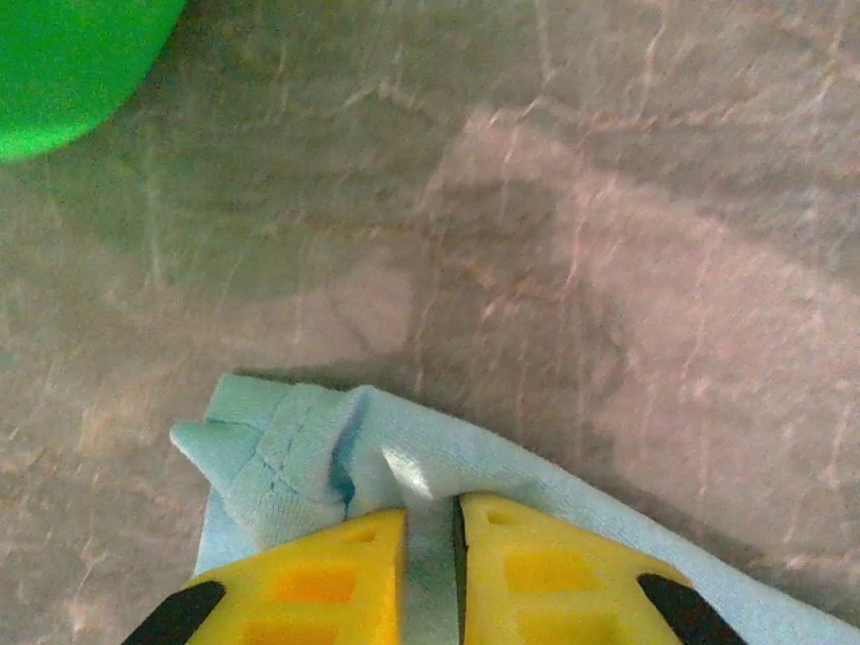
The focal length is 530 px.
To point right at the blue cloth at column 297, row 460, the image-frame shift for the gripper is up.
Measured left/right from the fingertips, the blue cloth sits 2.3 cm to the left.
